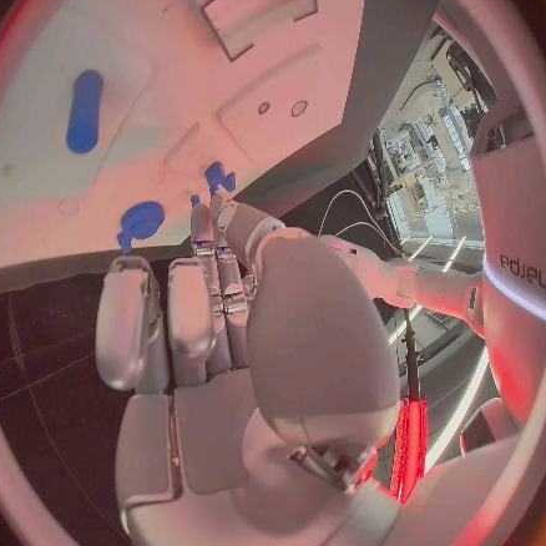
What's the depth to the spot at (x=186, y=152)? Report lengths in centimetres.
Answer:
14.1 cm
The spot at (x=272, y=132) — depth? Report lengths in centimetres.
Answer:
18.5 cm
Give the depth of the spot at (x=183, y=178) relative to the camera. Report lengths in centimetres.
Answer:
17.4 cm
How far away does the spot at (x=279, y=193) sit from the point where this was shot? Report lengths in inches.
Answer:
16.5 in
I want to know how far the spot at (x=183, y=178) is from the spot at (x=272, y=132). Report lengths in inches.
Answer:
4.7 in
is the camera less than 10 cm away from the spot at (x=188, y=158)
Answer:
No
